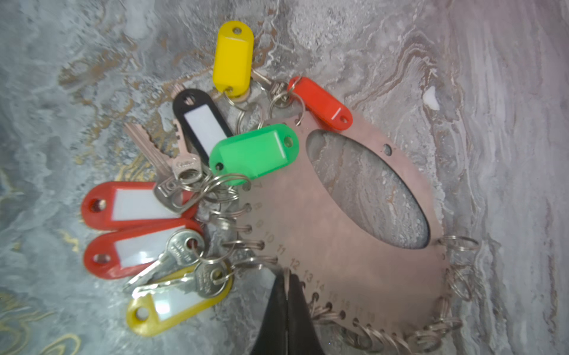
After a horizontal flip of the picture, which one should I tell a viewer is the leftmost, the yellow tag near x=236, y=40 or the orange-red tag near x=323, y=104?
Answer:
The orange-red tag
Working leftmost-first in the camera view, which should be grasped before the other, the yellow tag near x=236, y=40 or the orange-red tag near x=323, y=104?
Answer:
The yellow tag
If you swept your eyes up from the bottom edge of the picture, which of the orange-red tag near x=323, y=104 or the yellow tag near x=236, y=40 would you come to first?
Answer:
The orange-red tag
